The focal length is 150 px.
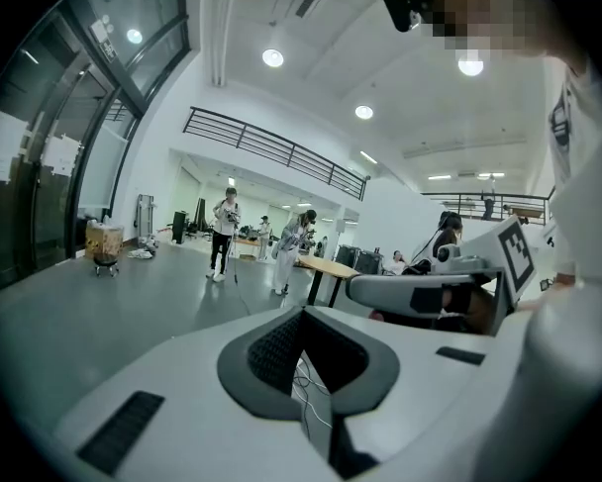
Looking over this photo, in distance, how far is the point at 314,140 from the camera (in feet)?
14.639

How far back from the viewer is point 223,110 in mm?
3087

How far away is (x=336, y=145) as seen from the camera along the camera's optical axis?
16.004 ft

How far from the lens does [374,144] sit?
5.223 m

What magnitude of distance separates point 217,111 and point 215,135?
0.777 meters

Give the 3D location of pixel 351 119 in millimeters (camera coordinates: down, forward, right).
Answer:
(-4443, 4359, 1868)

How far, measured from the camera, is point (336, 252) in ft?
16.825

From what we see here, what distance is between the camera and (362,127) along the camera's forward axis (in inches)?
182.56

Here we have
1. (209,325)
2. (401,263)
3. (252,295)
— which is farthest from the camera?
(401,263)

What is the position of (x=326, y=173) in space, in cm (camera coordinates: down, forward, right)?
(-233.1, 485.0, 87.5)

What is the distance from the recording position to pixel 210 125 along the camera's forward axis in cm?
299.8

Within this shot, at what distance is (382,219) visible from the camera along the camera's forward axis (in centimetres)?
445.2

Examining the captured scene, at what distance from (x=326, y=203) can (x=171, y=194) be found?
5.166 m

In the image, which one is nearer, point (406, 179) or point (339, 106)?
point (339, 106)

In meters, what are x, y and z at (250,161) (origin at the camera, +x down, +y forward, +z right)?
(-2.172, 3.688, -1.404)

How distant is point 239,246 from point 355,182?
493.5cm

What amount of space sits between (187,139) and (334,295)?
4.999 metres

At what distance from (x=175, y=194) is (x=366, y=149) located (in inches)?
291.95

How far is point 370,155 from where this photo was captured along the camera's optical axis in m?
5.419

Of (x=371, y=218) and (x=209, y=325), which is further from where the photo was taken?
(x=371, y=218)

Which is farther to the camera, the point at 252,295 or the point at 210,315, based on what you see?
the point at 252,295

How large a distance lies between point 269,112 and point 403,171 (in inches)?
268.31

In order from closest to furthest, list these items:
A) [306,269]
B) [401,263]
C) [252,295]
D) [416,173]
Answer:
[252,295] < [401,263] < [306,269] < [416,173]
